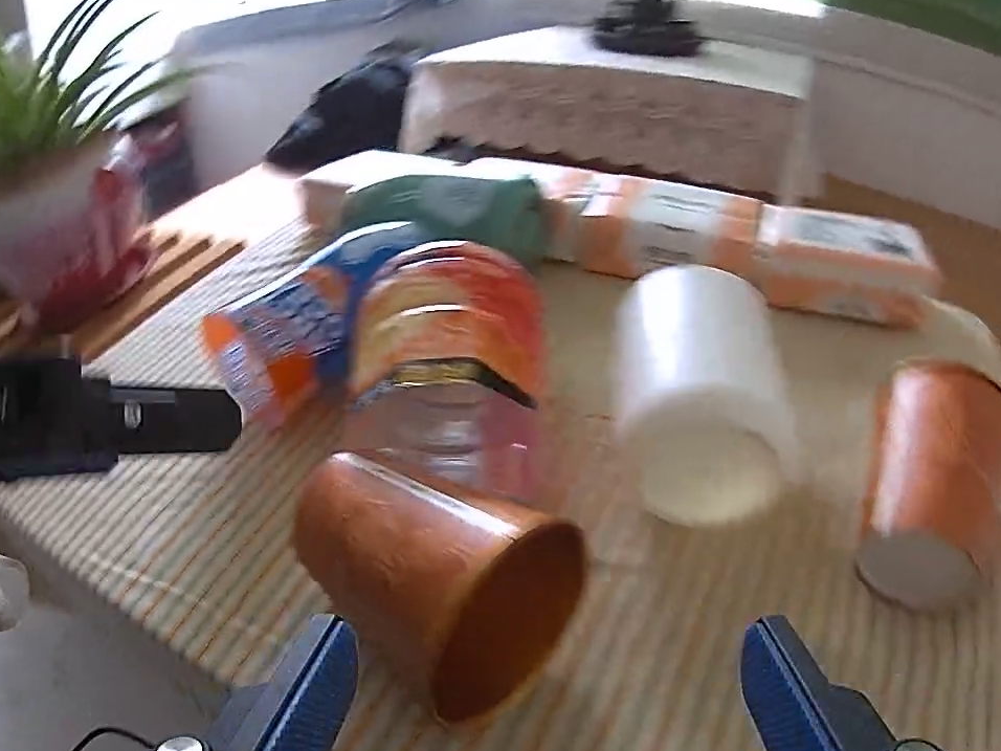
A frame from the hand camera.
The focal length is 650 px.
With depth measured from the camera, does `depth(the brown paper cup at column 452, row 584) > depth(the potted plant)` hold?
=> no
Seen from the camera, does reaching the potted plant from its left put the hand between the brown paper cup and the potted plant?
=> no
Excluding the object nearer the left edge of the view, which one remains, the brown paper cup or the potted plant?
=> the brown paper cup
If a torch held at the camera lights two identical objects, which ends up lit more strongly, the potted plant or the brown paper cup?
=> the brown paper cup
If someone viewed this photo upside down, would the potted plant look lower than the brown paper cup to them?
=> yes
